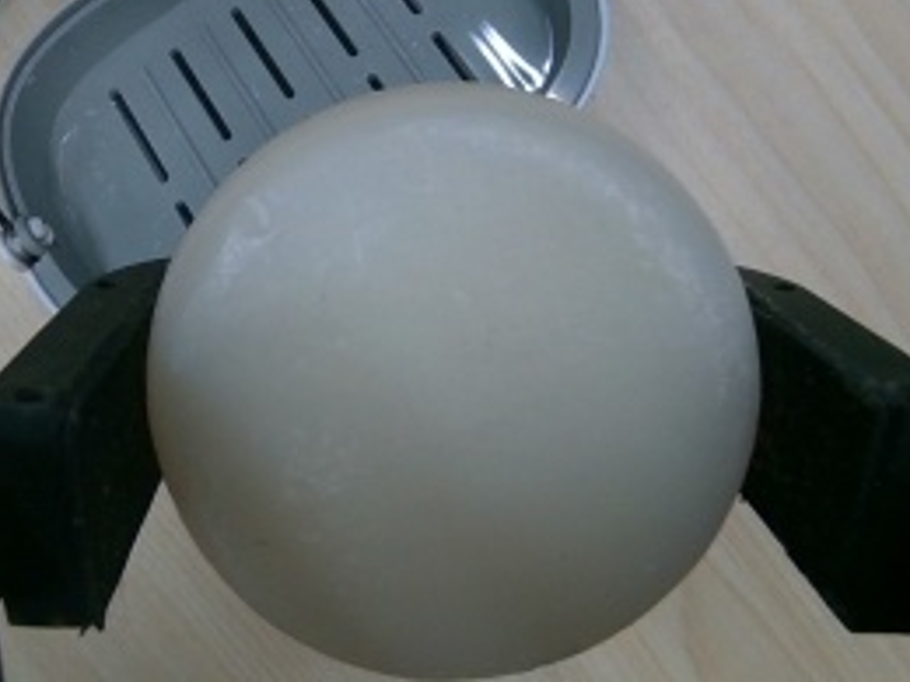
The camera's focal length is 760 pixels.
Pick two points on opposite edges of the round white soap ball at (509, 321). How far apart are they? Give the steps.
Physical size: about 6.4 cm
Opposite edges: (239, 592), (662, 169)
Size in pixels = sqrt((662 - 239)^2 + (592 - 169)^2) = 598 px
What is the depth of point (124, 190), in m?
0.172
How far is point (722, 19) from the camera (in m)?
0.199
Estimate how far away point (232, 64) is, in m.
0.170
